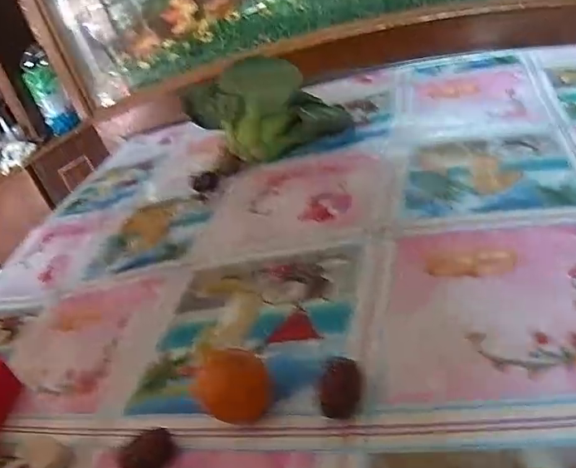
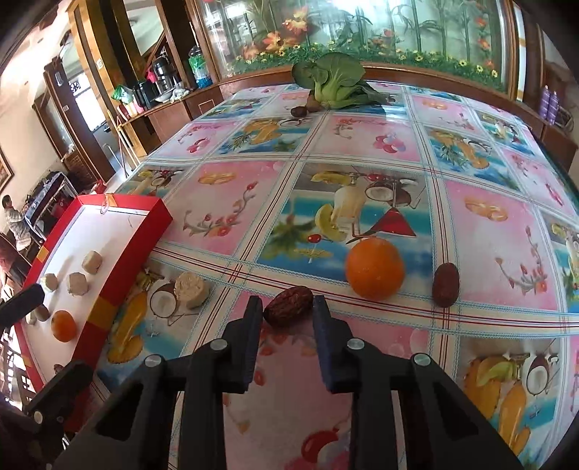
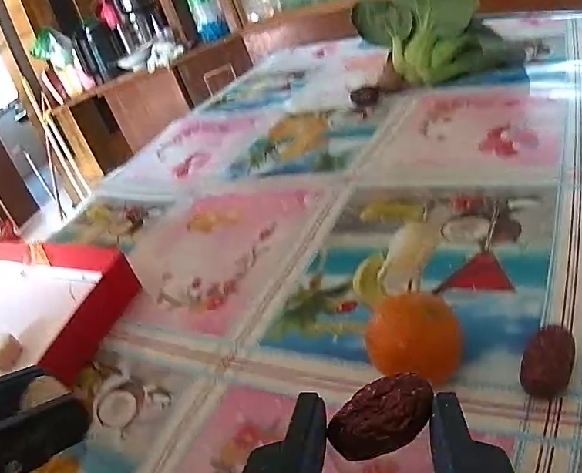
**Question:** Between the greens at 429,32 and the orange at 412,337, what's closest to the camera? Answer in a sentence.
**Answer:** Of the greens at 429,32 and the orange at 412,337, the one in front from the camera's view is the orange.

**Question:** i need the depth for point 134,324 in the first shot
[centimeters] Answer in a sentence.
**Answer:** The distance between the lens and point 134,324 in the first shot is 33.9 cm.

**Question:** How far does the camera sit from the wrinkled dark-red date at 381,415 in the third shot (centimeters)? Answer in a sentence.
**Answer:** Seen from the camera, the wrinkled dark-red date at 381,415 in the third shot lies at a depth of 11.1 cm.

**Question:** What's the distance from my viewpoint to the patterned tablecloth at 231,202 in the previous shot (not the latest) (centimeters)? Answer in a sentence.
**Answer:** Along the camera's viewing axis, the patterned tablecloth at 231,202 in the previous shot (not the latest) is 20.8 cm out.

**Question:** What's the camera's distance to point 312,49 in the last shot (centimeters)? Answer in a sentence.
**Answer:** Along the camera's viewing axis, point 312,49 in the last shot is 67.2 cm out.

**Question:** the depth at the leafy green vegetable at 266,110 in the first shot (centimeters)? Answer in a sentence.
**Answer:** Seen from the camera, the leafy green vegetable at 266,110 in the first shot lies at a depth of 48.5 cm.

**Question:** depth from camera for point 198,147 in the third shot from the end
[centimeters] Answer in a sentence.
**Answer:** The camera is separated from point 198,147 in the third shot from the end by 63.3 cm.

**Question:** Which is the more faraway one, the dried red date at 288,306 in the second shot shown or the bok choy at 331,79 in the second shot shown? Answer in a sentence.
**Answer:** When the dried red date at 288,306 in the second shot shown and the bok choy at 331,79 in the second shot shown are compared by camera distance, the farther is the bok choy.

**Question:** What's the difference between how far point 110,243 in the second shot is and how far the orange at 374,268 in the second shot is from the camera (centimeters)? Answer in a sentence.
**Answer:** Point 110,243 in the second shot is more remote from the camera than the orange at 374,268 in the second shot by 9.3 cm.

